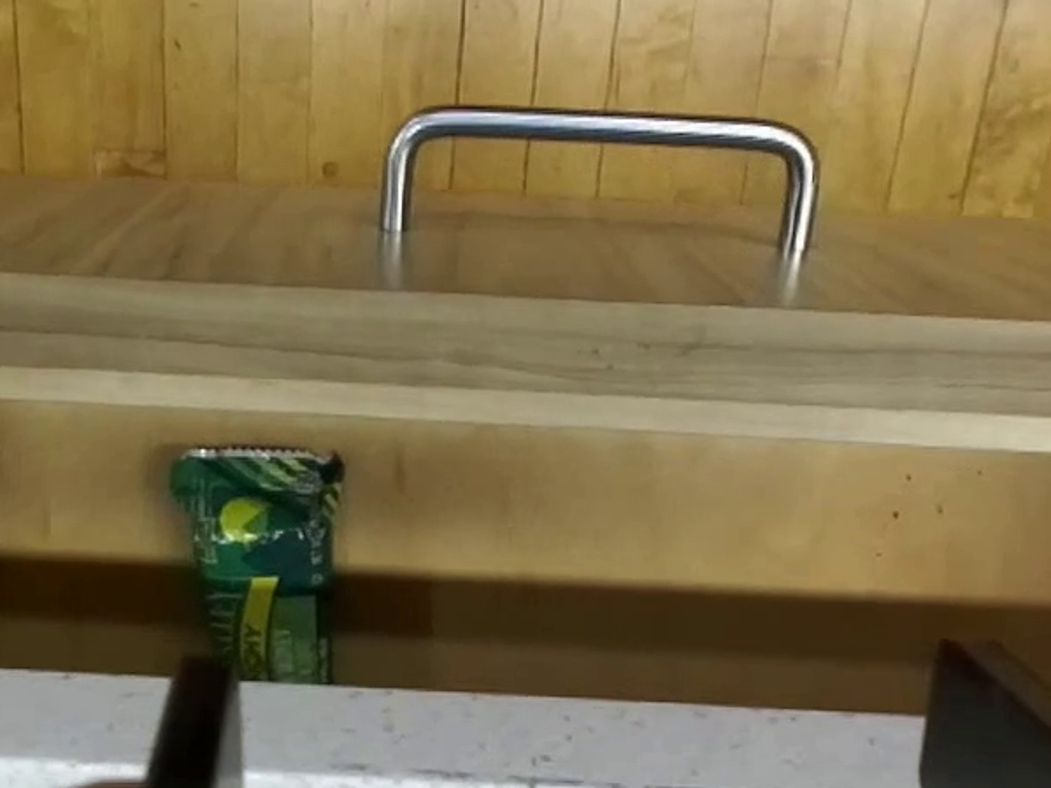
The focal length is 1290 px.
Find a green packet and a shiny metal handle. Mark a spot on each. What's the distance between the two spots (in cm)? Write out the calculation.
Green packet: at (257, 492), depth ≈ 37.6 cm
Shiny metal handle: at (444, 123), depth ≈ 34.4 cm
Offset in the image plane ≈ 11.0 cm
Depth offset = 37.6 - 34.4 = 3.2 cm
Distance = √(offset in the image plane² + depth offset²) = √(11.0² + 3.2²) = 11.5 cm
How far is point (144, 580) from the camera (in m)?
0.391
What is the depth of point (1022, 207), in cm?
101.5
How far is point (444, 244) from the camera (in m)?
0.323
